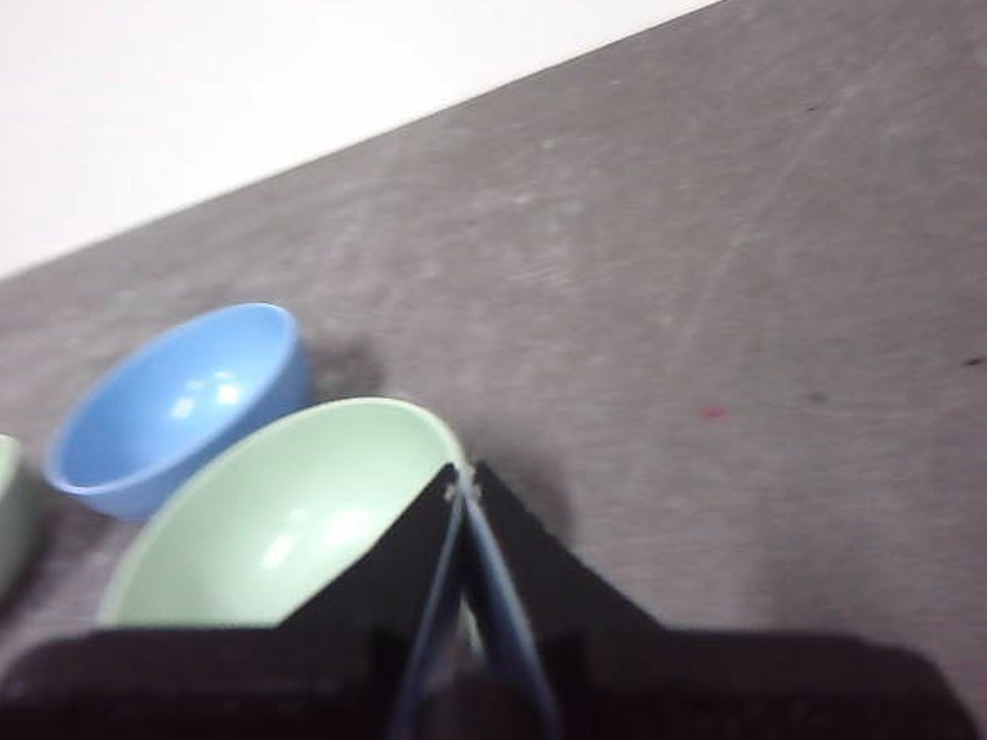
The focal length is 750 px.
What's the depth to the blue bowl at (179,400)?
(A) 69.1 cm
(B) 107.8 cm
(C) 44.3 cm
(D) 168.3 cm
(C) 44.3 cm
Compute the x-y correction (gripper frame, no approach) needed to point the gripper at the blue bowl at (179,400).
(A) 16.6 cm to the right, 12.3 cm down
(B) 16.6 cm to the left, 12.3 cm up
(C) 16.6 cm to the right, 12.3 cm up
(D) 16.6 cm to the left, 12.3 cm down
(D) 16.6 cm to the left, 12.3 cm down
